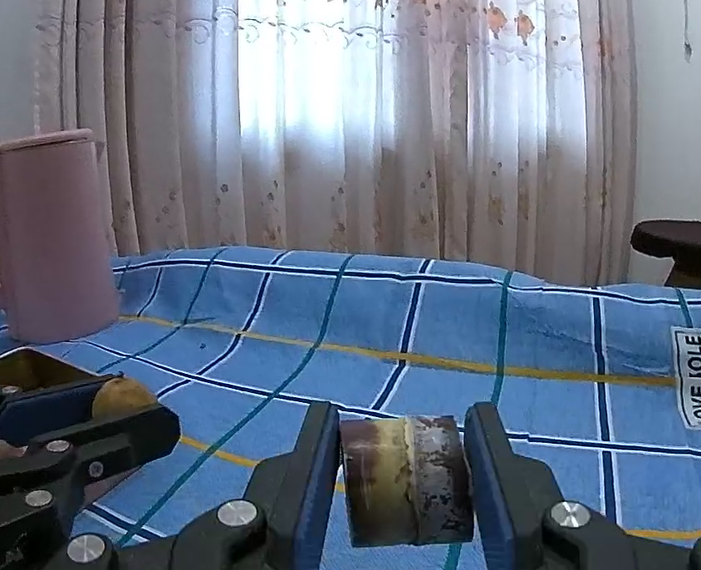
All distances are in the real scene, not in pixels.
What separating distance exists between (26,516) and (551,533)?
0.105 m

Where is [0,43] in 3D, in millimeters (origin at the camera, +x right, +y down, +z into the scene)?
(-807, -536, 856)

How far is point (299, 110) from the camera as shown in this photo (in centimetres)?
129.5

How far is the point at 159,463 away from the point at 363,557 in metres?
0.141

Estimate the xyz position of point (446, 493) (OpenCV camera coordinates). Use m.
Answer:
(0.020, 0.046, 0.104)

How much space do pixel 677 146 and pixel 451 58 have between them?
136.3 cm

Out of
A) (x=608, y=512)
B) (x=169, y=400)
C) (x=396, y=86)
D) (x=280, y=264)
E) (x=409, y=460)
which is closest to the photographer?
(x=409, y=460)

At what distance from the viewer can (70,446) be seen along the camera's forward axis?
123mm

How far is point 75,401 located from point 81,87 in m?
1.003

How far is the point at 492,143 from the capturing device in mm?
1652

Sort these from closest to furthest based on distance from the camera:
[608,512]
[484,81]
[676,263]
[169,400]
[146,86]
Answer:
[608,512]
[169,400]
[146,86]
[484,81]
[676,263]

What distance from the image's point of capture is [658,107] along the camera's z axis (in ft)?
6.661

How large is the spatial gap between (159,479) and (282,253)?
298 millimetres

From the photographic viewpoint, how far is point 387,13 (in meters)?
1.347

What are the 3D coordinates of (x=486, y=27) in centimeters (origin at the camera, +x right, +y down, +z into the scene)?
(44.0, -87.0, 151.4)

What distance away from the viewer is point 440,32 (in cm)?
137.7

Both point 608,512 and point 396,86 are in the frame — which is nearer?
point 608,512

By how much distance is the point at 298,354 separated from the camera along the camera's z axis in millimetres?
422

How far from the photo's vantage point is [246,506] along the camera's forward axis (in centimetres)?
8.1

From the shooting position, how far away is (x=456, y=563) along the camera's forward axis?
200mm

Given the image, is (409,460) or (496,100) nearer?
(409,460)

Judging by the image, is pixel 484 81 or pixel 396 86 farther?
pixel 484 81

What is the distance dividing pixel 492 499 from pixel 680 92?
8.450 feet
